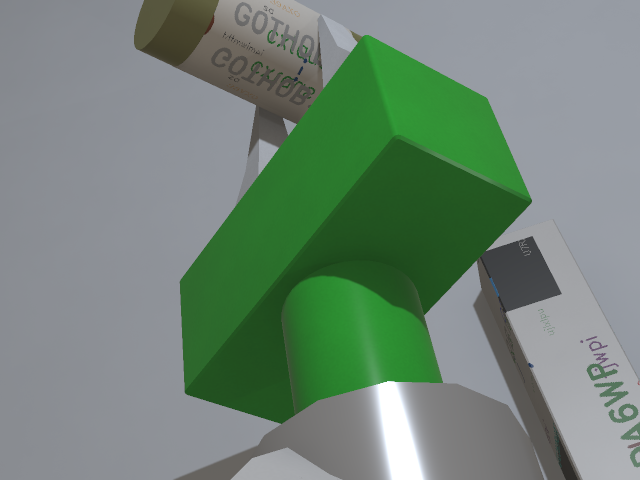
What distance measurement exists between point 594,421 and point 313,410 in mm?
258

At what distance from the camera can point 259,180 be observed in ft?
1.13

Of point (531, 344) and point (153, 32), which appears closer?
point (153, 32)

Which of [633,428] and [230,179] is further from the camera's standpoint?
[230,179]

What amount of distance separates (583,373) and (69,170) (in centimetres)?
39.3

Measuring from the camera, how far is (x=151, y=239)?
66.0cm

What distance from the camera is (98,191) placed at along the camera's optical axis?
700 mm

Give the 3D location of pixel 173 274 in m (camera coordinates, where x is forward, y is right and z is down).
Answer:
(0.636, -0.089, 0.021)

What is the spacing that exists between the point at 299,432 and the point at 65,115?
56.3cm

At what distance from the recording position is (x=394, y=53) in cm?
31.8

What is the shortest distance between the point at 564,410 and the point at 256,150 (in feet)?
0.63

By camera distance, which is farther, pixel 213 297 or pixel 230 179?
pixel 230 179

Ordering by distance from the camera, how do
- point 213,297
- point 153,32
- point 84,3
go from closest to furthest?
point 213,297
point 153,32
point 84,3

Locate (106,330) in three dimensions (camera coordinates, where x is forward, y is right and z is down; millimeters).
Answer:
(619, -126, 54)

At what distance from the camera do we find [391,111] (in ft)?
0.94

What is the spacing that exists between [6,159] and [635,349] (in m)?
0.45

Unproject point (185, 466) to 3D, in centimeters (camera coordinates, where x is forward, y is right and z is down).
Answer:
(54.6, -7.0, 11.8)

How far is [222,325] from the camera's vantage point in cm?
32.9

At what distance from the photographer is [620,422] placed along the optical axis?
46.5cm

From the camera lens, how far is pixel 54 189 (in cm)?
71.1

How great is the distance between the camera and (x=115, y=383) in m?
0.59

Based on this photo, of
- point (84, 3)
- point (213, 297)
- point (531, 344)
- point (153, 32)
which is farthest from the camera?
point (84, 3)

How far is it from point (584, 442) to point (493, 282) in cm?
10.0
